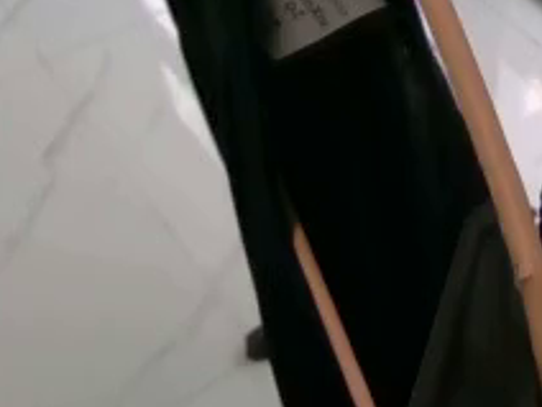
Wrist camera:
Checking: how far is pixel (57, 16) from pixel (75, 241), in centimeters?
52.1
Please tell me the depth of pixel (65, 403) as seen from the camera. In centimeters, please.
118.9
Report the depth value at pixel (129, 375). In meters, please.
1.197
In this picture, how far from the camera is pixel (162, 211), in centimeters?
134.6
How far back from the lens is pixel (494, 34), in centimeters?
145.6
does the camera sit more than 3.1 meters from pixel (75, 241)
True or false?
false
